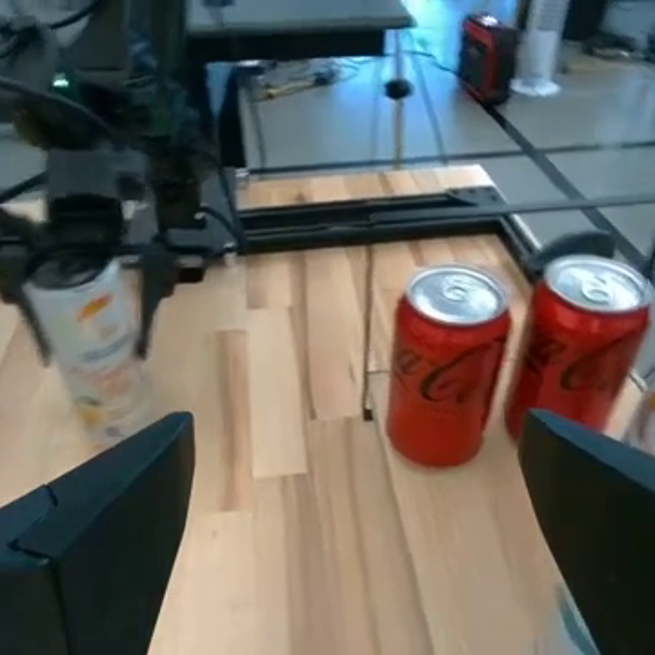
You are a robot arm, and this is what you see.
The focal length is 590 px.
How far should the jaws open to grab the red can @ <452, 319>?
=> 2.3 inches
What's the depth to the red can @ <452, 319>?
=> 12.2 inches
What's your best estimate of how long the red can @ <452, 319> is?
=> 4.9 inches
